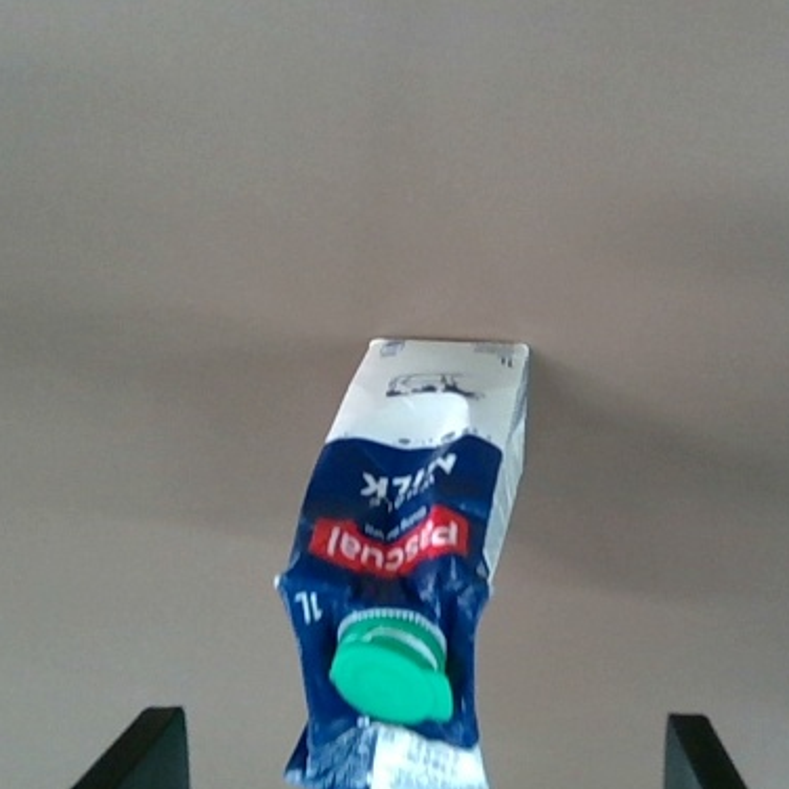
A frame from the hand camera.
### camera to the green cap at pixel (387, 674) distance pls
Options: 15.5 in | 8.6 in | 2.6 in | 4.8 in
8.6 in

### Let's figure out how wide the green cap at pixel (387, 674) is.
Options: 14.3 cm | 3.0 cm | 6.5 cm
3.0 cm

